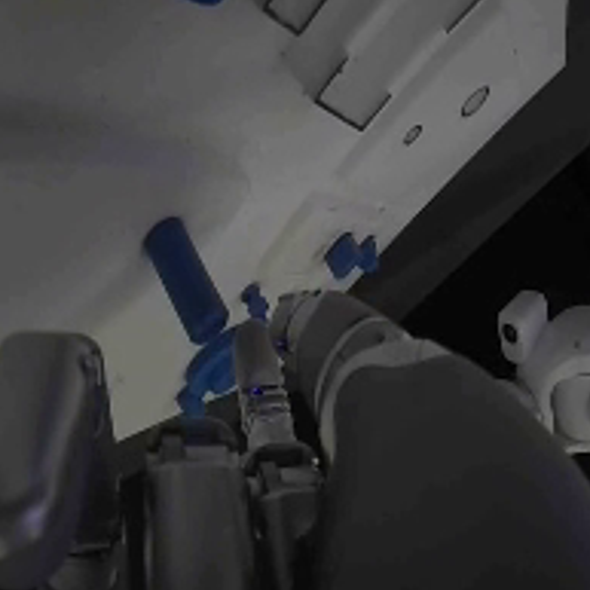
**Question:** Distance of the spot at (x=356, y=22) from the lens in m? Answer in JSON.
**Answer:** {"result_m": 0.134}

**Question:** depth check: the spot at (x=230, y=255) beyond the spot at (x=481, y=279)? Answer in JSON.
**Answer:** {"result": false}

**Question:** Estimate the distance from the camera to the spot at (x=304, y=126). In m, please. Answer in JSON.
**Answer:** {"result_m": 0.188}

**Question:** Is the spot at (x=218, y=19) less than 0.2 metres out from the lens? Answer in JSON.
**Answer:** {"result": true}

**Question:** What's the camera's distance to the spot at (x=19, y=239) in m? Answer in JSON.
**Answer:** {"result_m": 0.114}

